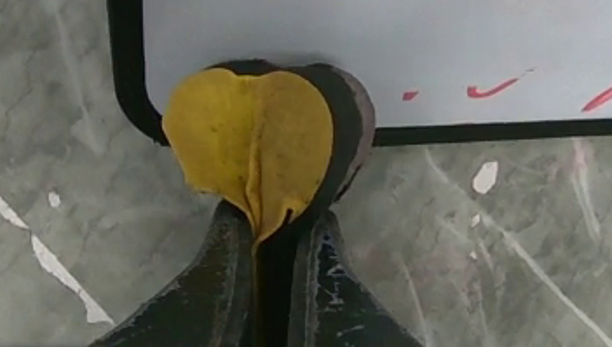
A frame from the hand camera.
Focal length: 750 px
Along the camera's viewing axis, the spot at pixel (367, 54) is 15 centimetres out.
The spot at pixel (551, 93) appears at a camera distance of 17 centimetres.
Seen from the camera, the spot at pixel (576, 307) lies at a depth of 18 centimetres.
